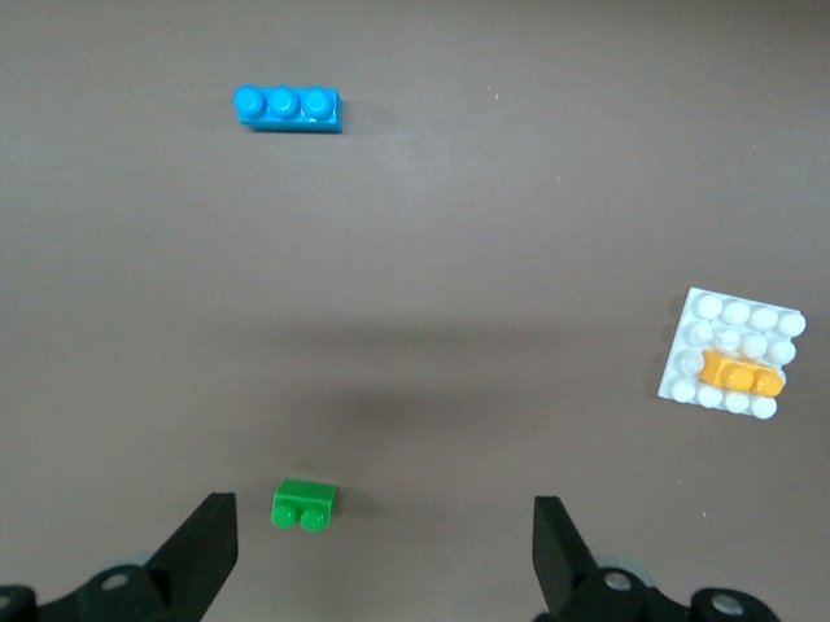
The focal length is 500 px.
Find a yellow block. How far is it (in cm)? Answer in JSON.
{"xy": [724, 372], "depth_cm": 52.0}
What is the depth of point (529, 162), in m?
0.523
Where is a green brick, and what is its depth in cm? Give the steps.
Position in the image: (301, 502)
Edge pixels: (274, 501), (330, 510)
Apparent size = √((330 − 274)² + (510 − 501)²) = 57 px
Real size ≈ 6.1 cm
Distance = focal length × real size / apparent size = 500 × 6.1 / 57 = 53.5 cm
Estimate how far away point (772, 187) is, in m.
0.531
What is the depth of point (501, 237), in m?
0.536
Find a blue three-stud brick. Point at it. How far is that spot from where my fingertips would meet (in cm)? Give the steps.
Where the fingertips would meet: pixel (387, 506), depth ≈ 16.4 cm
Blue three-stud brick: pixel (272, 109), depth ≈ 46.2 cm
Ahead = object depth − fingertip depth = 46.2 − 16.4 = 29.8 cm
Right of the fingertips ≈ -12.5 cm
Down from the fingertips ≈ -25.4 cm
Total distance = √(ahead² + right² + down²) = √(29.8² + (-12.5)² + (-25.4)²) = 41.1 cm
